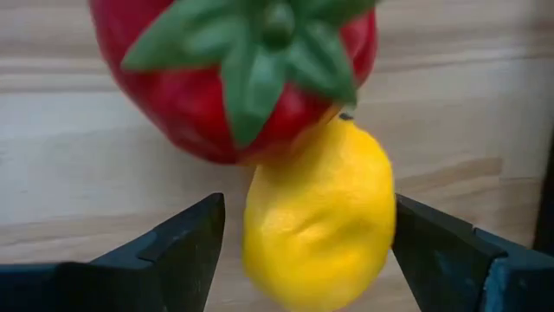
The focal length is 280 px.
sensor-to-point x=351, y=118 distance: 0.110 m
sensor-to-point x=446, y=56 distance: 0.114 m
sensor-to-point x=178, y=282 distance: 0.067 m
